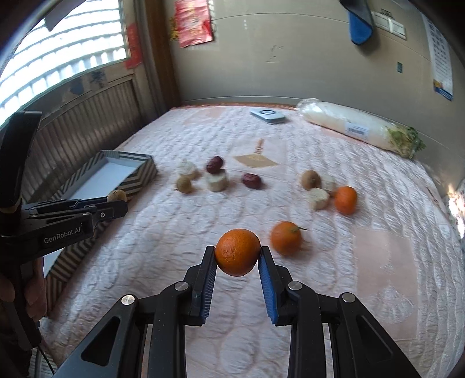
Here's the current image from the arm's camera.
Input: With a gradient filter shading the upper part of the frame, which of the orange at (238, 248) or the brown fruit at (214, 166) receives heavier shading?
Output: The brown fruit.
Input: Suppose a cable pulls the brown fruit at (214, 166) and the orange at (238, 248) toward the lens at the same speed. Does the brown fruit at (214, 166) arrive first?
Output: No.
